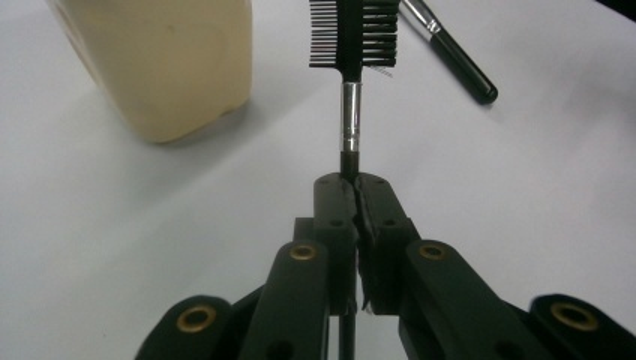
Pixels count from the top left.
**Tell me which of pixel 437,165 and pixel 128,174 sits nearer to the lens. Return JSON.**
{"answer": "pixel 128,174"}

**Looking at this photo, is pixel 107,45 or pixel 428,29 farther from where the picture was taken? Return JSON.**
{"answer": "pixel 428,29"}

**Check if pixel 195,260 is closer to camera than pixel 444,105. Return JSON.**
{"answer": true}

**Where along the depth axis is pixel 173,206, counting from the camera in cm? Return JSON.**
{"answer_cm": 18.4}

